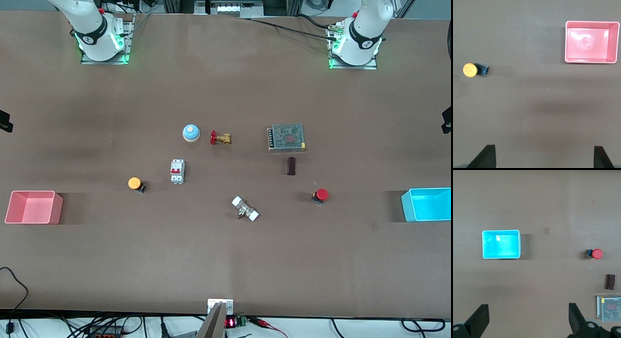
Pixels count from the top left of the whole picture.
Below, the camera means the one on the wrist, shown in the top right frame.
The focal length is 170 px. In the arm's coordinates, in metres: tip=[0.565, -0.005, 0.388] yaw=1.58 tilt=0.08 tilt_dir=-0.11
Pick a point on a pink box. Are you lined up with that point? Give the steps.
Pink box: pixel (592, 42)
Where the gripper would land: (554, 84)
Error right in the picture ≈ 0.121 m
Error up in the picture ≈ 0.131 m
Picture right, in the arm's axes = (cos(yaw), sin(yaw)) = (cos(1.58), sin(1.58)) = (-0.009, 1.000)
Picture up, in the arm's axes = (-sin(yaw), cos(yaw)) = (-1.000, -0.009)
Move = error right · picture right + error up · picture up = 0.121 · (-0.009, 1.000) + 0.131 · (-1.000, -0.009) = (-0.132, 0.120) m
Target = tip + move = (0.565, -0.005) + (-0.132, 0.120) = (0.433, 0.115) m
Distance to move = √((-0.132)² + 0.120²) = 0.178 m
Lined up (within 0.02 m)? 0.178 ≥ 0.02, so no
